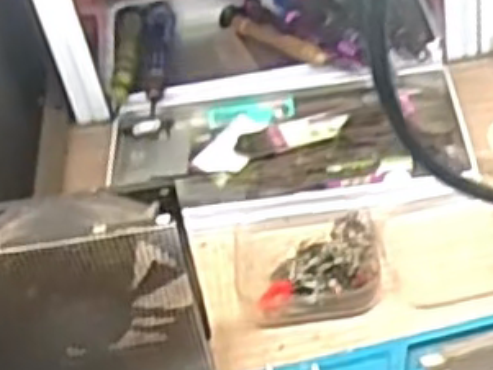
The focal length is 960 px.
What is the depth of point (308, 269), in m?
0.414
